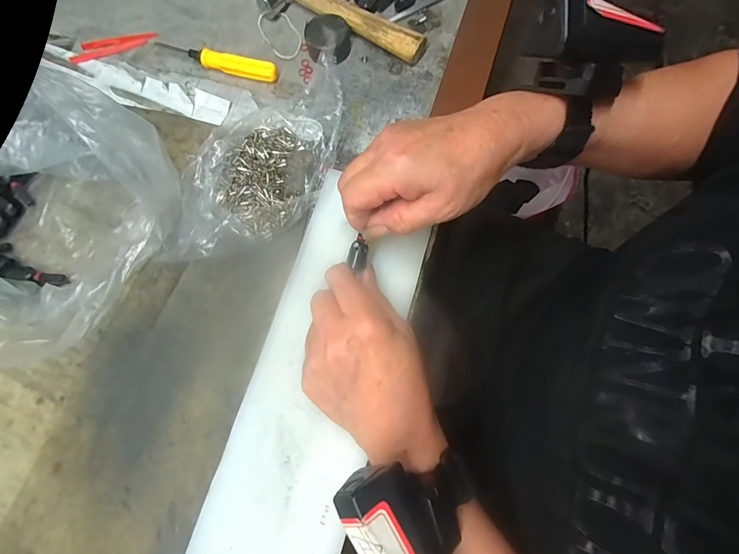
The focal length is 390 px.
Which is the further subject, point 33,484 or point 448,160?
point 33,484

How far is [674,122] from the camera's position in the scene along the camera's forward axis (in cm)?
24.4

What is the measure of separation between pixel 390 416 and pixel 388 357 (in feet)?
0.114

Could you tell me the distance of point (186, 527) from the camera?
25.4 centimetres

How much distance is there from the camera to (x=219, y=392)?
0.918ft

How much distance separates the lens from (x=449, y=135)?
0.715ft

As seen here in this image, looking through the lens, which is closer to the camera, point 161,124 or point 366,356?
point 366,356

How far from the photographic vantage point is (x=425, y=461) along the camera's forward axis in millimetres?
214

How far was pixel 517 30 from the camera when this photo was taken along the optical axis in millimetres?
1168

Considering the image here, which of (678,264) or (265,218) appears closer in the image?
(678,264)

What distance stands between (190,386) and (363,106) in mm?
267

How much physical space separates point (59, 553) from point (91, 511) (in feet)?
0.096

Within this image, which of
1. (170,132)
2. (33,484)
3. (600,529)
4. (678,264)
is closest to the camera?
(600,529)

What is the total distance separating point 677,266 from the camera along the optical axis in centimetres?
19.5

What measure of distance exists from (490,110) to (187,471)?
306mm

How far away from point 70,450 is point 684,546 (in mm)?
352

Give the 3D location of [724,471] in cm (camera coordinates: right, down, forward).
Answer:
(12.9, 7.0, 14.0)

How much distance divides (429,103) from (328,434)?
0.277 meters

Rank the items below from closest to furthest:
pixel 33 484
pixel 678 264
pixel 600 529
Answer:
pixel 600 529 < pixel 678 264 < pixel 33 484

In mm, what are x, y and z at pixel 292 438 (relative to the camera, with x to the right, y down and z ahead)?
(-52, 109, 261)

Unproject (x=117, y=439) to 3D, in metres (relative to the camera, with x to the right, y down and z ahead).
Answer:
(-0.178, 0.115, 0.274)

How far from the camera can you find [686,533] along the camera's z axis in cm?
13.7

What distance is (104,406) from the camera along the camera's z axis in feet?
0.922
